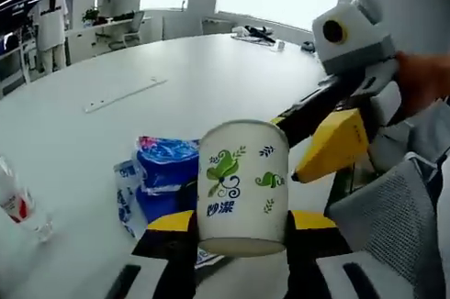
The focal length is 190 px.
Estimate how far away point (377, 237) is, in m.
0.171
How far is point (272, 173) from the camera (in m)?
0.106
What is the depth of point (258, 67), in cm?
86.3
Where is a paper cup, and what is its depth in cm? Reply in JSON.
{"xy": [242, 152], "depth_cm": 11.1}
